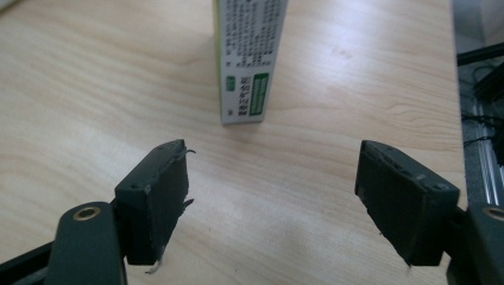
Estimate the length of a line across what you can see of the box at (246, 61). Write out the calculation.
Physical span ≈ 2.7 cm
Edges: (218, 61), (275, 61)
Apparent span = 275 − 218 = 57 px
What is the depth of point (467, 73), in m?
1.179
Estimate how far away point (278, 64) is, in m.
0.202
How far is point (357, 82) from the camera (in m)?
0.202
